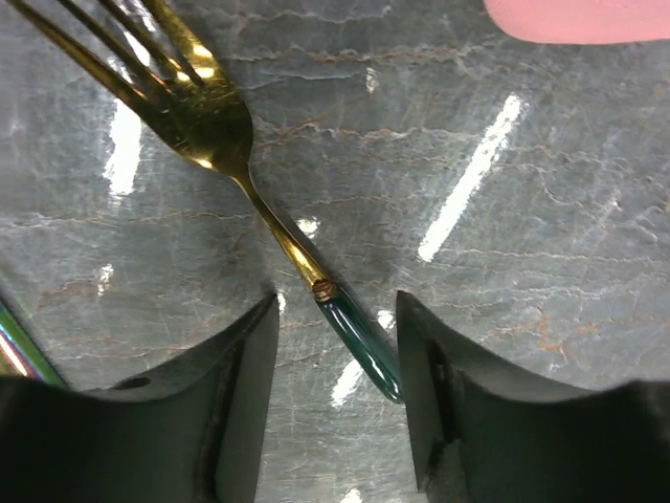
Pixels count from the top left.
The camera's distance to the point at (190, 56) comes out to 10 centimeters.
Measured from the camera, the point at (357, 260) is 15 centimeters away.
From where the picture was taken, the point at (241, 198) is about 12 centimeters away.
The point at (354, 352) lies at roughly 17 centimeters from the camera.
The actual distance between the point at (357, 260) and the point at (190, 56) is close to 8 centimeters.
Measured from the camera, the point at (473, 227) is 15 centimeters away.
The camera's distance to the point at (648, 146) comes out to 14 centimeters.
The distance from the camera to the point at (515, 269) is 16 centimeters.
